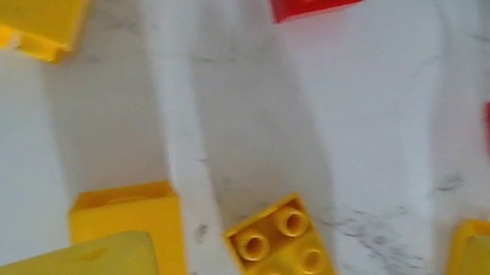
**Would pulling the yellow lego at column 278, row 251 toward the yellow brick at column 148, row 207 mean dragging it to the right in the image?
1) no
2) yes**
1

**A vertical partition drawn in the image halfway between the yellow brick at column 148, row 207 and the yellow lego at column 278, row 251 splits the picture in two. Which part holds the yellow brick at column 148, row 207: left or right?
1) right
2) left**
2

